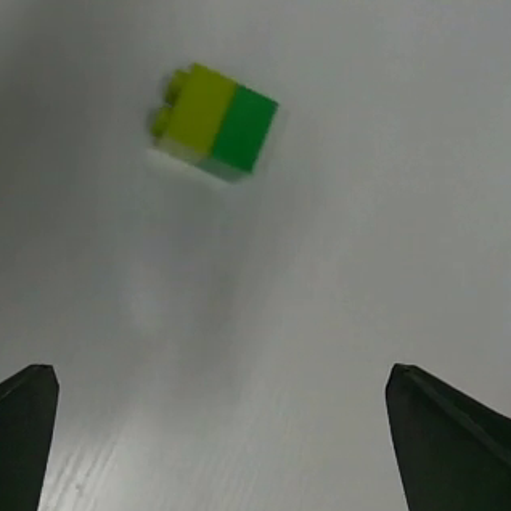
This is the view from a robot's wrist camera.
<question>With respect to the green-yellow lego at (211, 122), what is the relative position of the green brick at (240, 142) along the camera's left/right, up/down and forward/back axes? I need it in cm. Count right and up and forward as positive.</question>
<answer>1.1, -0.7, 0.3</answer>
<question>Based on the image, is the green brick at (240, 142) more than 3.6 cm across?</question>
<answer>No</answer>
